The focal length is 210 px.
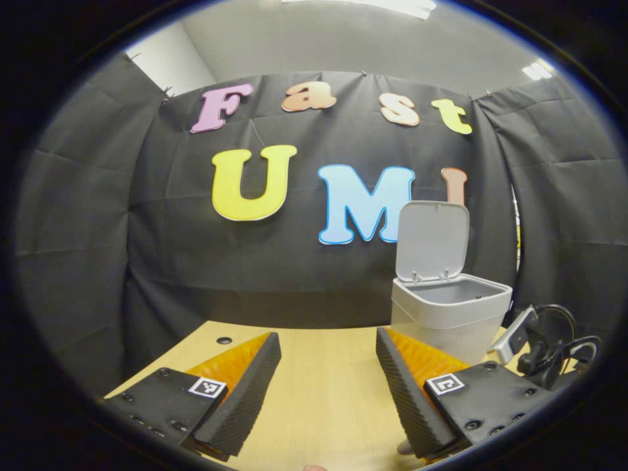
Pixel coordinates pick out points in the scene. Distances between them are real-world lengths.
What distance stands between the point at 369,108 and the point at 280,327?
1220 mm

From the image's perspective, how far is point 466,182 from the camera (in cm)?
84.1

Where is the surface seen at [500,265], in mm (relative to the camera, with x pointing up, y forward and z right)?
(-176, 798, 1013)

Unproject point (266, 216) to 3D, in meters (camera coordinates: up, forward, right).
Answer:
(0.083, 0.795, -0.184)

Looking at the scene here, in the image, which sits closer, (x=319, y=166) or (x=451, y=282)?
(x=451, y=282)

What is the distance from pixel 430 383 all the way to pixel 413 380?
0.01m

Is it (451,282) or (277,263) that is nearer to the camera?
(451,282)

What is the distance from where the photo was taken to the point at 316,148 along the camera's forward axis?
2.666 ft

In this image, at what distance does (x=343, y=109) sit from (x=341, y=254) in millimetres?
766

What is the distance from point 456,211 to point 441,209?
0.05 m

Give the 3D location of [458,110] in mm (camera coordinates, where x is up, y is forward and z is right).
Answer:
(916, 860, 894)

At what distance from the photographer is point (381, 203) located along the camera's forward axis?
796mm

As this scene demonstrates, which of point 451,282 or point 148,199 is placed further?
point 148,199

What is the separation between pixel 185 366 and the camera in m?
0.41

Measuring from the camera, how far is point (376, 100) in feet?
2.74

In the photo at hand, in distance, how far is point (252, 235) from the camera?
0.79 metres

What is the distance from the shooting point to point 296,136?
0.81m

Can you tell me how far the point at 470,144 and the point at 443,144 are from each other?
243 millimetres

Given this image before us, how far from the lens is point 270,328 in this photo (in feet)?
2.55

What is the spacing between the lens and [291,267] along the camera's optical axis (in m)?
0.79

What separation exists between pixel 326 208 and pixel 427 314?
23.66 inches
